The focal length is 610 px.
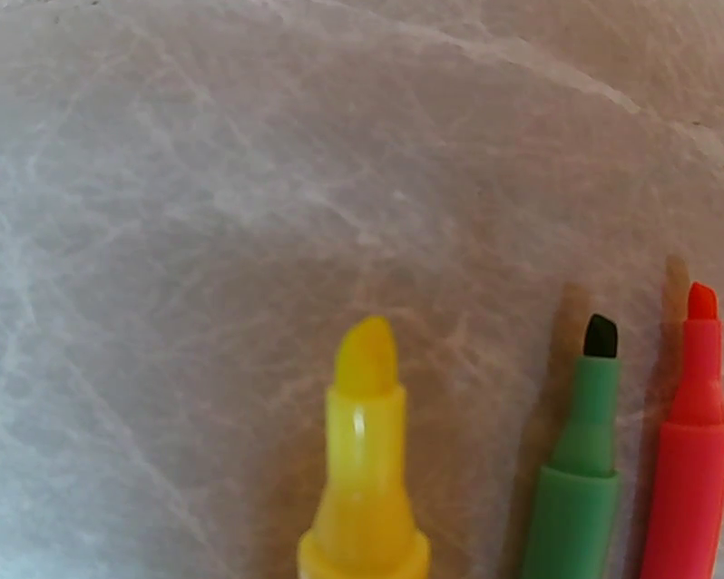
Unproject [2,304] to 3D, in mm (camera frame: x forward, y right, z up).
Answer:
(91, -62, -2)

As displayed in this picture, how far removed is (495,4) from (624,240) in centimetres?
5.1

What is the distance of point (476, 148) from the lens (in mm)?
104

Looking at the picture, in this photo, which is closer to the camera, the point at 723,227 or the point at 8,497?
the point at 8,497

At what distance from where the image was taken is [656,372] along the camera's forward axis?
4.18 inches

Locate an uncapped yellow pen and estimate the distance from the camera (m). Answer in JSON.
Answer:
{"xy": [360, 491], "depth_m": 0.063}

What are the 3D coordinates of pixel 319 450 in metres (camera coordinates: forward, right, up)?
(0.097, -0.007, -0.026)

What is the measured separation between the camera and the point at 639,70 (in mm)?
110

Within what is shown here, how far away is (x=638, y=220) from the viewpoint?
10.7 cm

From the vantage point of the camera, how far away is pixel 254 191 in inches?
3.86

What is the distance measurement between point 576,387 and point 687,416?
2.5 cm

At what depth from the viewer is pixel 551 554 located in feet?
0.30

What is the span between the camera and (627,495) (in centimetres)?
10.4

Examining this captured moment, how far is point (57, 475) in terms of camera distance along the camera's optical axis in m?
0.09

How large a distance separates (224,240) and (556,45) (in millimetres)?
72

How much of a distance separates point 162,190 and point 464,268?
0.170ft
